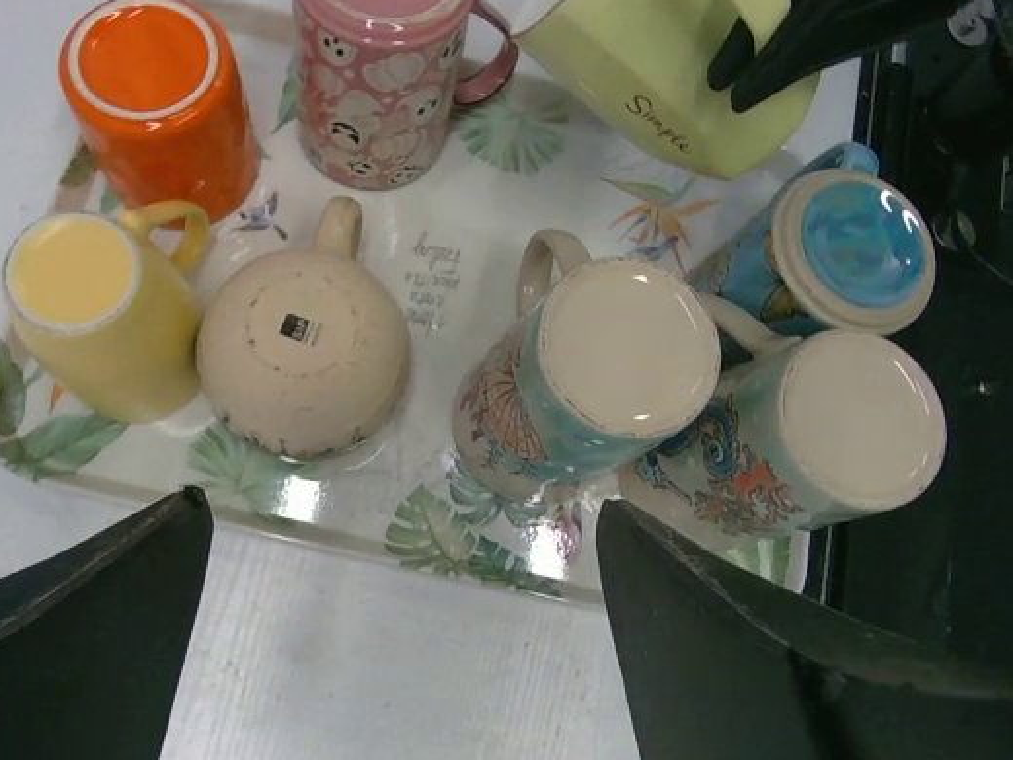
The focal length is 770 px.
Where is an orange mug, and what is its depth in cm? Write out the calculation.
Location: (149, 71)
Opposite edges: (83, 136), (240, 84)
Apparent size = √((240 - 83)² + (136 - 84)²) = 165 px
Actual size ≈ 7.9 cm
Depth = focal length × actual size / apparent size = 770 × 7.9 / 165 = 36.9 cm
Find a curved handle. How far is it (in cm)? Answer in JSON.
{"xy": [141, 221], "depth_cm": 33.8}
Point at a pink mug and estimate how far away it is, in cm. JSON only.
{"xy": [378, 12], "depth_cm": 34.0}
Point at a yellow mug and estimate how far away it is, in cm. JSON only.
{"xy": [102, 308], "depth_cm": 31.2}
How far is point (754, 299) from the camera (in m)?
0.36
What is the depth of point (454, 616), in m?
0.40
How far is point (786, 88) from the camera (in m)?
0.29
